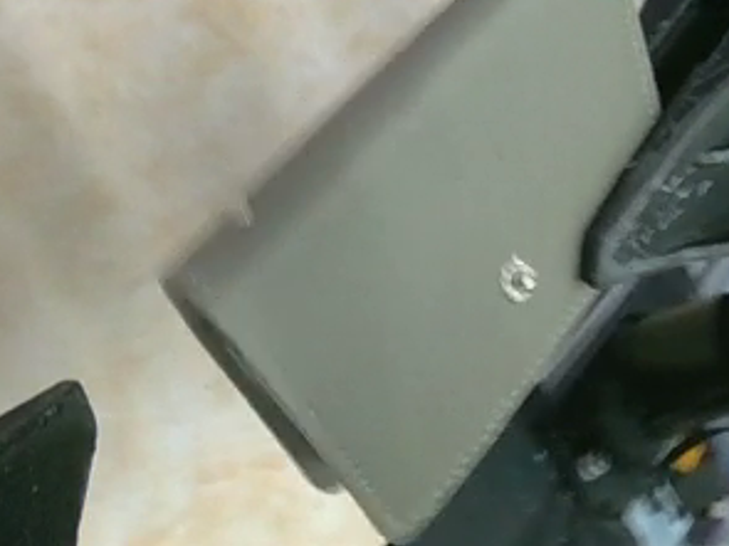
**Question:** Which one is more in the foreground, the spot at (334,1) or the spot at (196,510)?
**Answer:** The spot at (196,510).

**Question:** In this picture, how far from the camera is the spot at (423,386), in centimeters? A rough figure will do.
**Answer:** 20 centimetres.

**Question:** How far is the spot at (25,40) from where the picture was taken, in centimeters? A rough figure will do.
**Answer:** 36 centimetres.

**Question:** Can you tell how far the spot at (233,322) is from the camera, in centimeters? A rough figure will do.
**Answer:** 17 centimetres.

